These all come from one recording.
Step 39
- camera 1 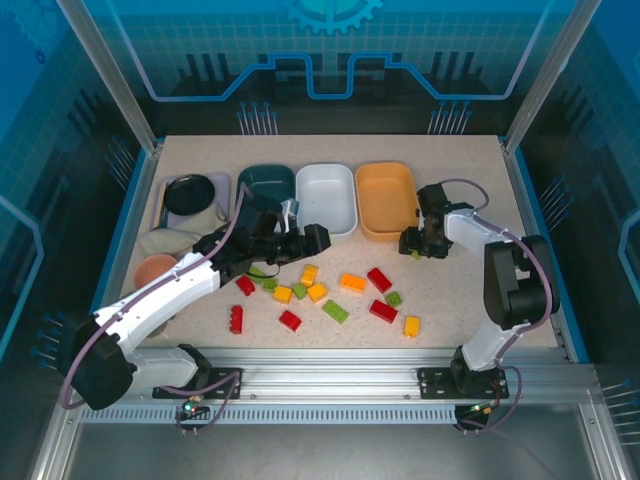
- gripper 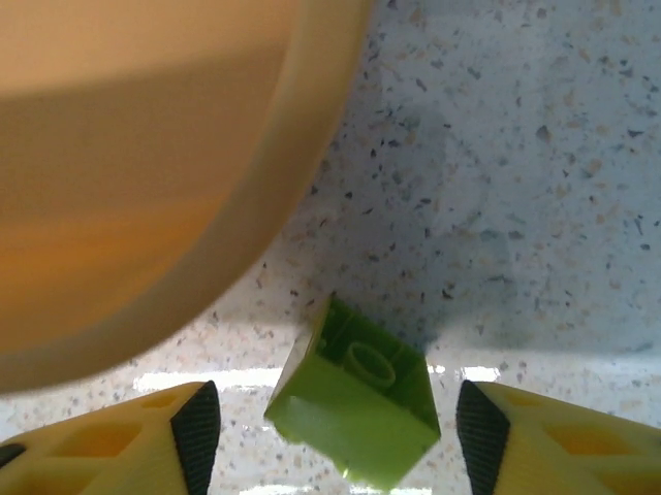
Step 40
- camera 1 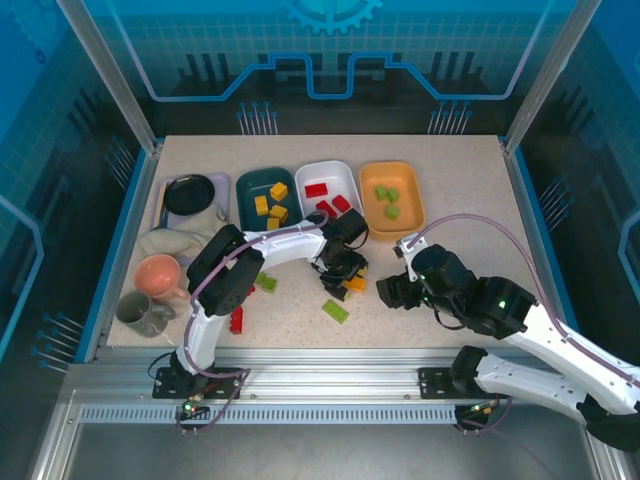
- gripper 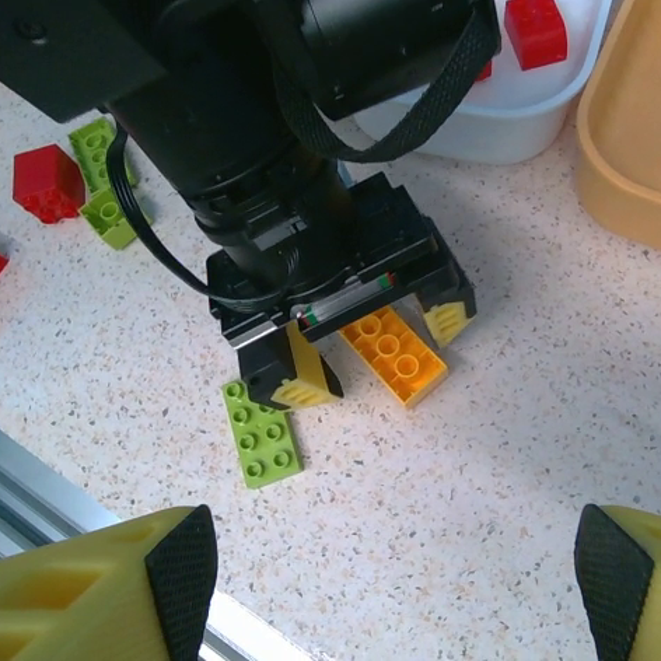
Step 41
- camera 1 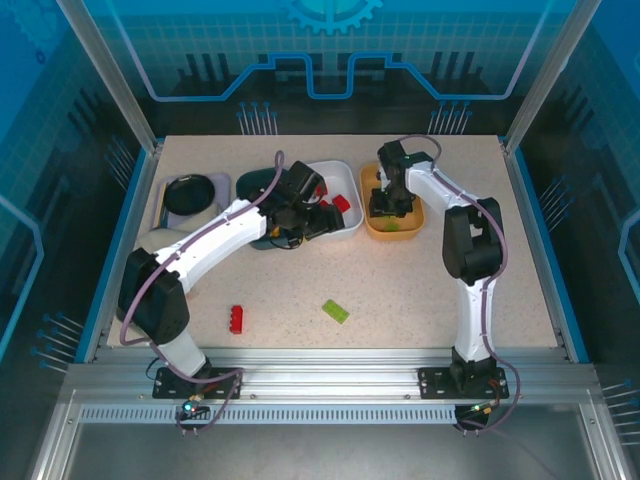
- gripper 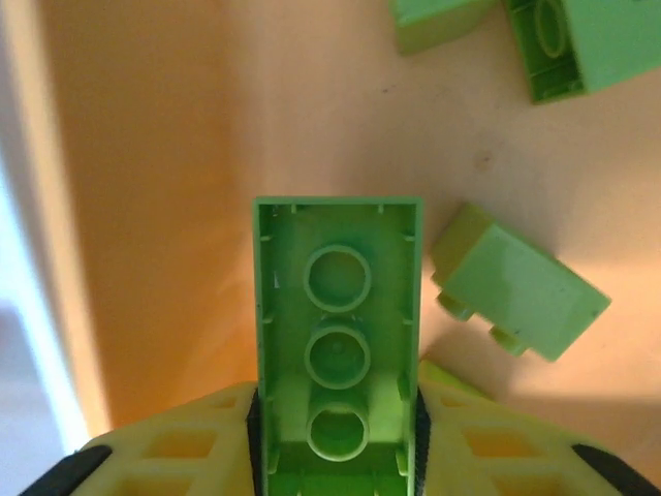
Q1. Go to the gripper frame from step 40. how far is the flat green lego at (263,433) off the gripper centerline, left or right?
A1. left 71 mm

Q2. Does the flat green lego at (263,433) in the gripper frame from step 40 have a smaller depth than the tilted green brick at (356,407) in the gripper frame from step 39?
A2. no

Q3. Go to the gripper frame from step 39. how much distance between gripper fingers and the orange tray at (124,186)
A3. 77 mm

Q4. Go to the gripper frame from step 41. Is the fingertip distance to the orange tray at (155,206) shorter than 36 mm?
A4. no

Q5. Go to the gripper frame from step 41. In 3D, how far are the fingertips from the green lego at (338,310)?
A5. 27 mm

